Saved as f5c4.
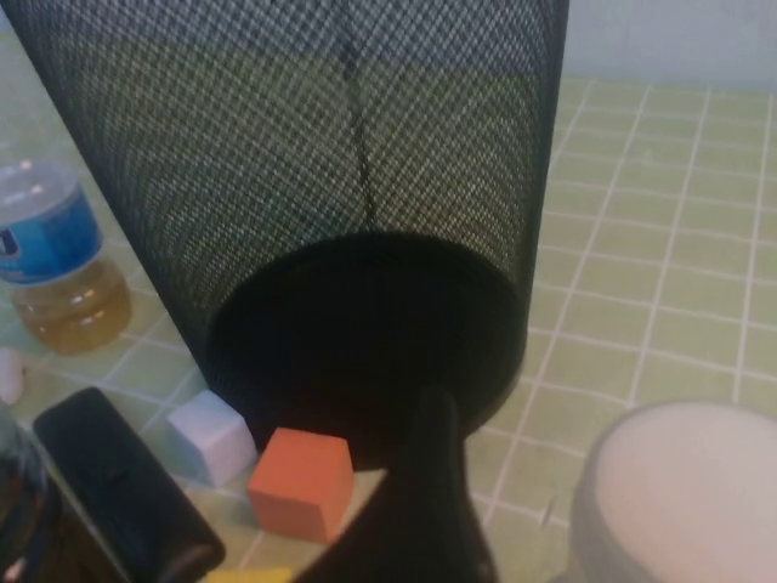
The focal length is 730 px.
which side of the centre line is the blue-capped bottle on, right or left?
Left
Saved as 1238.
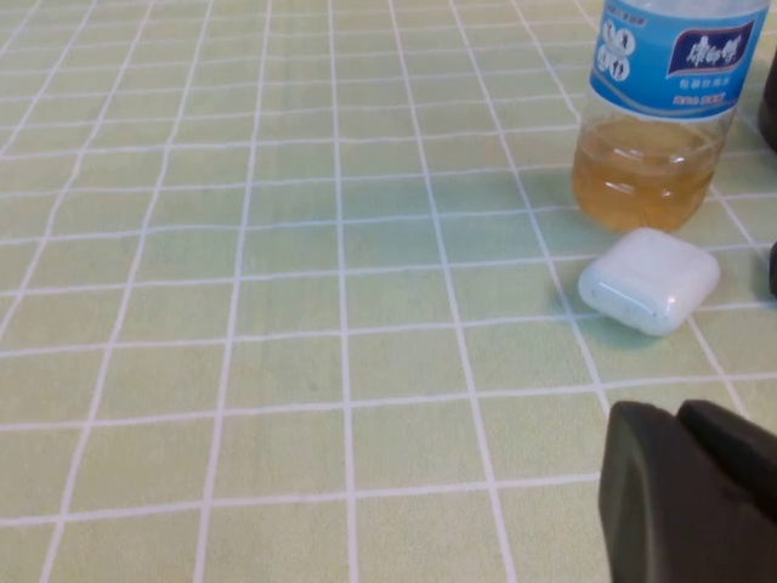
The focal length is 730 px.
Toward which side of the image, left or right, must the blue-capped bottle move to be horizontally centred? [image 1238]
Left
